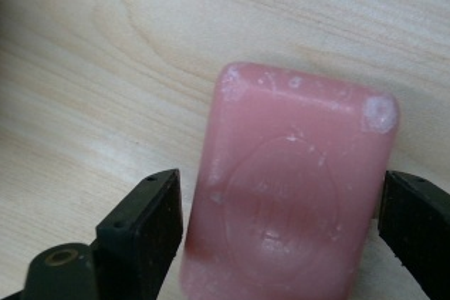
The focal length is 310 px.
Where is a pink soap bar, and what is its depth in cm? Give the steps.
Position in the image: (300, 135)
Edge pixels: (199, 178), (370, 220)
Span in the image = √((370 − 199)² + (220 − 178)²) = 176 px
Real span ≈ 4.2 cm
Distance from the camera = focal length × real span / span in the image = 310 × 4.2 / 176 = 7.4 cm
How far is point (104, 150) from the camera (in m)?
0.12
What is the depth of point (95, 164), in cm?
12.4
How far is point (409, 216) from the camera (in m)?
0.08
